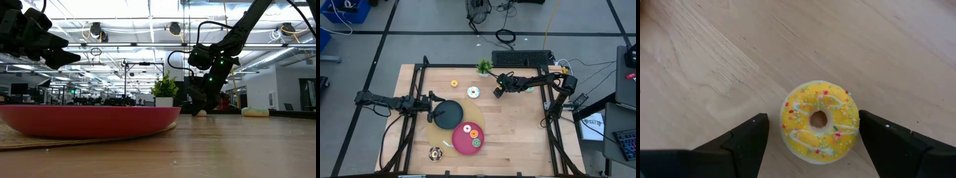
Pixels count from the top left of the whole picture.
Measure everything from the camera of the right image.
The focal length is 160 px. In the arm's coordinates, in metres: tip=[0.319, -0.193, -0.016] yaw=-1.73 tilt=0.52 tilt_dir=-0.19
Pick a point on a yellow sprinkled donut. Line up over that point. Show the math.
Yellow sprinkled donut: at (818, 121)
Spot straight below the gripper: (814, 116)
Offset right in the image ≈ 0.000 m
Offset up in the image ≈ -0.003 m
Image right, in the arm's axes = (cos(yaw), sin(yaw)) = (cos(-1.73), sin(-1.73)) = (-0.159, -0.987)
Image up, in the arm's axes = (-sin(yaw), cos(yaw)) = (0.987, -0.159)
Move = offset right × image right + offset up × image up = 0.000 × (-0.159, -0.987) + (-0.003) × (0.987, -0.159) = (-0.003, 0.000) m
New position = tip + move = (0.319, -0.193) + (-0.003, 0.000) = (0.316, -0.193) m
Length of the move = √((-0.003)² + 0.000²) = 0.003 m
Lined up to begin with (within 0.02 m)? 0.003 < 0.02, so yes
